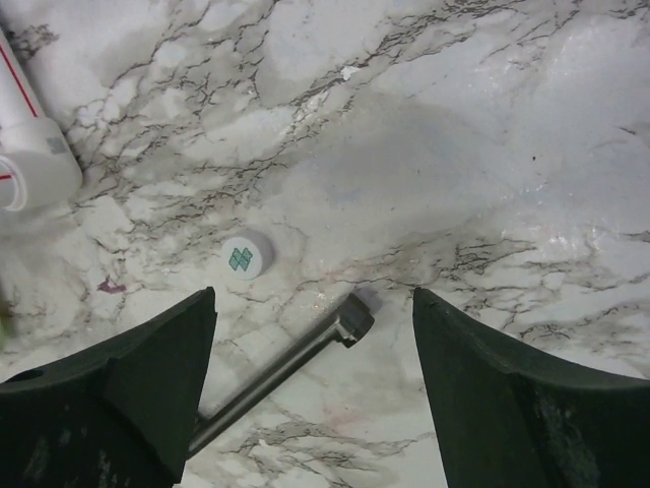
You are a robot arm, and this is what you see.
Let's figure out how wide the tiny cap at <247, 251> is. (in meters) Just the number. 0.031
